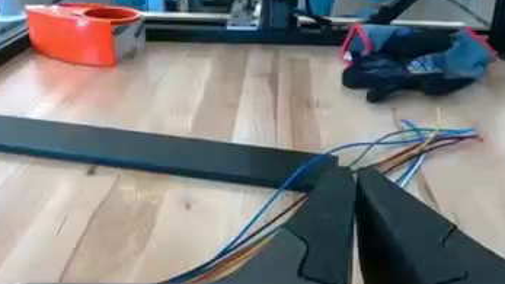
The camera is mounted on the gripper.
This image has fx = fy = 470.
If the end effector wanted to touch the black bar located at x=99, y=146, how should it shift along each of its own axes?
Left 209 millimeters, down 128 millimeters, forward 300 millimeters
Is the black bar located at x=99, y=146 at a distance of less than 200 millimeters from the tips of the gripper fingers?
No
